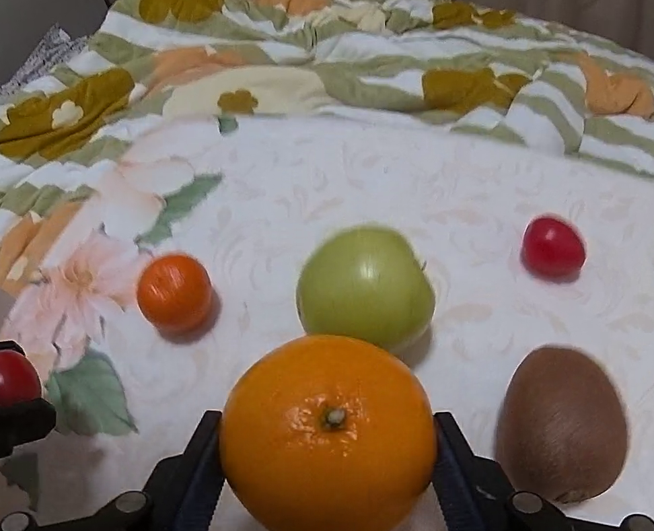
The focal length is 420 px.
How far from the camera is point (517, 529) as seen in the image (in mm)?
61

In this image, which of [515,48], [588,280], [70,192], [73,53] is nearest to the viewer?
[588,280]

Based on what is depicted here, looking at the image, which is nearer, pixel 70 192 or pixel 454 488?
pixel 454 488

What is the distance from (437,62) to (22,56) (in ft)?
3.88

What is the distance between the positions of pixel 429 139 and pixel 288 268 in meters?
0.14

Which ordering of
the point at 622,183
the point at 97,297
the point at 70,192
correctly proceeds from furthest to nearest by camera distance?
the point at 70,192
the point at 622,183
the point at 97,297

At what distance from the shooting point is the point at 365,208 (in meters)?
0.23

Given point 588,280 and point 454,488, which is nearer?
point 454,488

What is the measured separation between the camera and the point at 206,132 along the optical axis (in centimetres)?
30.5

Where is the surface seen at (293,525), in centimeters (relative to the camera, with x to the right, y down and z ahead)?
(-0.8, 5.8, 8.0)

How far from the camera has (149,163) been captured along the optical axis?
0.29 meters

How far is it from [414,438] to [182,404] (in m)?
0.12

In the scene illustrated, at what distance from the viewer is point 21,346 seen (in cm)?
19.8

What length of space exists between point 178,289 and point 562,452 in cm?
16.7

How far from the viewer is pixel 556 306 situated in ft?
0.60

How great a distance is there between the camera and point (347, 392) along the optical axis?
88 mm

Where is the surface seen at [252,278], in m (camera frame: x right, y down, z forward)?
(-0.038, 0.007, 0.210)

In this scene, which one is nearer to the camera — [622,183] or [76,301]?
[76,301]

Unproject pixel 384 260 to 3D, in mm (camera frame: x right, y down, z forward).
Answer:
(21, -2, 148)

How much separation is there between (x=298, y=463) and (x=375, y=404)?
21 millimetres

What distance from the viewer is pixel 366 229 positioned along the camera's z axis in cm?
16.0

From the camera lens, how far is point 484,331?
178mm

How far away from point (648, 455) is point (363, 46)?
0.79 metres
